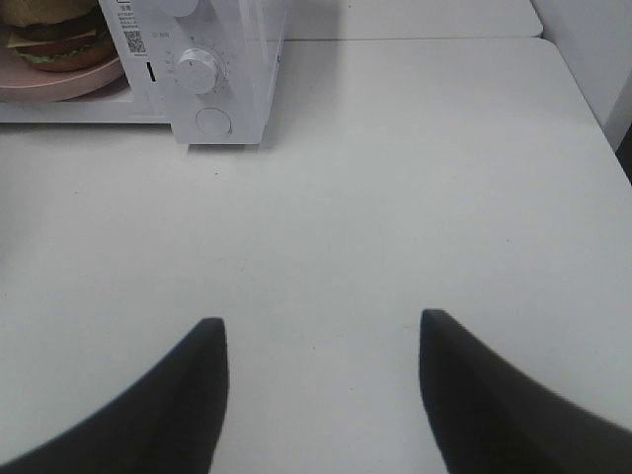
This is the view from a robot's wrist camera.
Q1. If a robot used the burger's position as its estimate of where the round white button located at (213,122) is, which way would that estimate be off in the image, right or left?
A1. left

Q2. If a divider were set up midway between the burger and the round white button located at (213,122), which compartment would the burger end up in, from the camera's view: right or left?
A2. left

